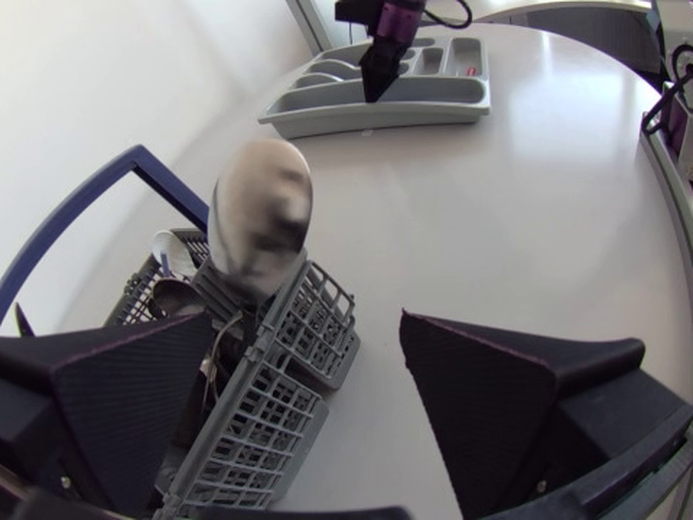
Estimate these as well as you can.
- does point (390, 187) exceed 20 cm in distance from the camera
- yes
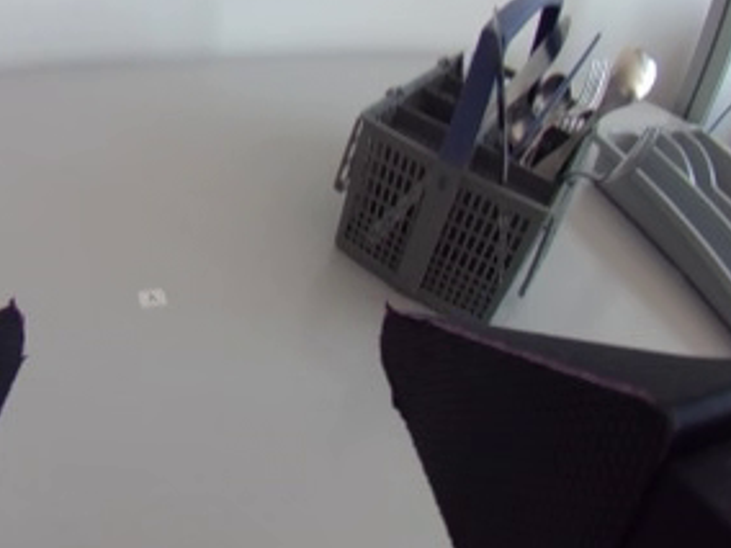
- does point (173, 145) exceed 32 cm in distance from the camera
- yes
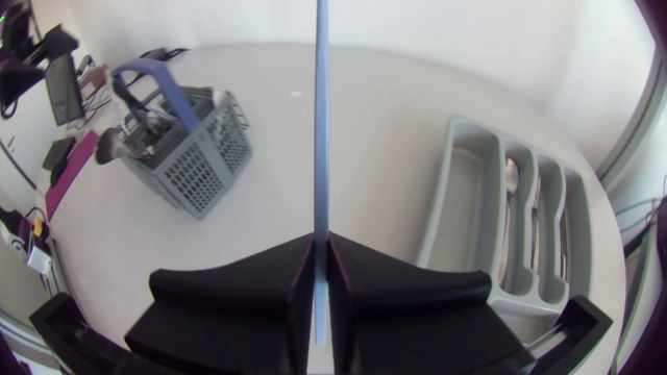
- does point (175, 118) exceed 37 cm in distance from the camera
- no
